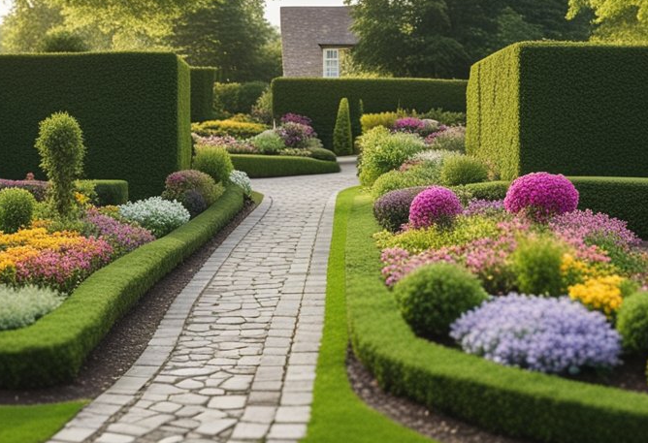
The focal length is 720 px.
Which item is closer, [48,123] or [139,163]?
[48,123]

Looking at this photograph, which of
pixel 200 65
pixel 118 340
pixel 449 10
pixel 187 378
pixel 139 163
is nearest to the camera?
pixel 187 378

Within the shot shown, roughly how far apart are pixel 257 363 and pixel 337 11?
46.2m

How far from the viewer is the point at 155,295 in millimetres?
9370

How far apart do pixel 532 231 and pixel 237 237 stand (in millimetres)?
5913

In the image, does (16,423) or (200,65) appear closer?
(16,423)

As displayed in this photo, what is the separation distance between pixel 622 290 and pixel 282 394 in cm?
343

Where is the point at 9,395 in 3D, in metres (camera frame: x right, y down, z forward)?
(-2.67, 1.48, 5.93)

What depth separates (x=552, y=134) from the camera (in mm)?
14531

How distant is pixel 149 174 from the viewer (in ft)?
51.8

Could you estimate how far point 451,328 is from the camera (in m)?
6.24

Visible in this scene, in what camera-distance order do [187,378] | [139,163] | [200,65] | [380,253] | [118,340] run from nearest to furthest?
1. [187,378]
2. [118,340]
3. [380,253]
4. [139,163]
5. [200,65]

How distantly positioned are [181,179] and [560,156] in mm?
7698

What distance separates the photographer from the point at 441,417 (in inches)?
212

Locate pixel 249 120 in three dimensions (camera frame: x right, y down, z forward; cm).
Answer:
(-359, -483, 3429)

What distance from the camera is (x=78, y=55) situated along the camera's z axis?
15745 millimetres

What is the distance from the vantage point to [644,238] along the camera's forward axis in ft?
40.6

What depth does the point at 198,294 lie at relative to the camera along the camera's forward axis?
367 inches

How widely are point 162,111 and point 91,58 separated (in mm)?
2037

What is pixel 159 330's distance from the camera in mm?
7900

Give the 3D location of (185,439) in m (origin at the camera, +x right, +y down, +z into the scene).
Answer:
(-1.00, 1.58, 5.13)

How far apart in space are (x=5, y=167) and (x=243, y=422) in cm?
1282

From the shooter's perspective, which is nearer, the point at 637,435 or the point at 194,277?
the point at 637,435
